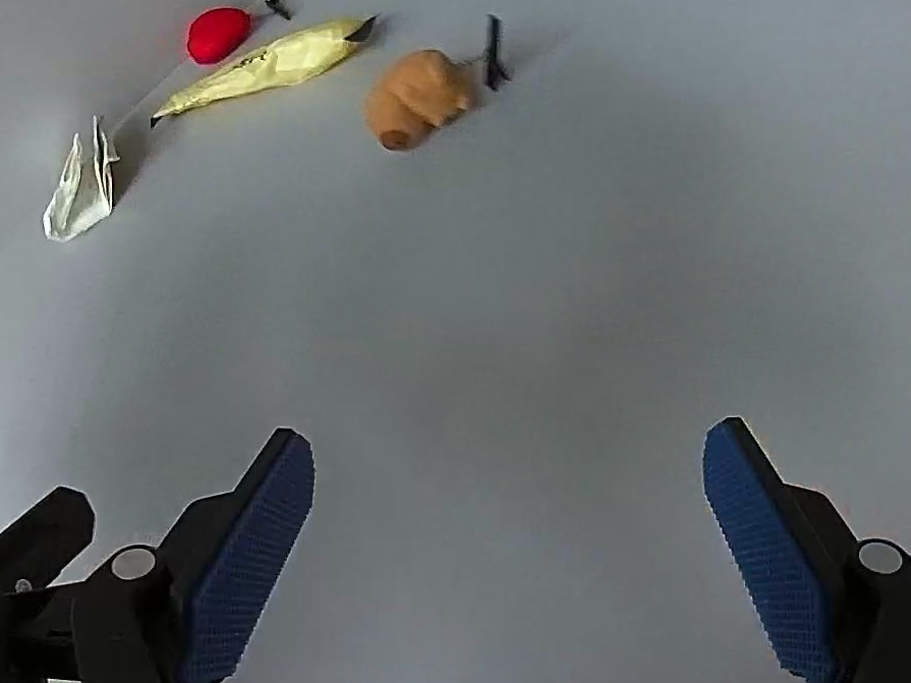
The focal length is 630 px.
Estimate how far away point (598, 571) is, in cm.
15.8
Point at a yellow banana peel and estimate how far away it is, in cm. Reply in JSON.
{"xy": [267, 66], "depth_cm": 31.8}
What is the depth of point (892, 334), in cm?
17.3
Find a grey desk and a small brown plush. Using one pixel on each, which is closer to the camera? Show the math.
Grey desk: pixel (509, 321), depth ≈ 21.1 cm
Small brown plush: pixel (419, 95), depth ≈ 25.2 cm
Compare the depths: 21.1 < 25.2
Closer: grey desk
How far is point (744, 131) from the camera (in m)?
0.234
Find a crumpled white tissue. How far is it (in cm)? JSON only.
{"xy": [81, 193], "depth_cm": 31.2}
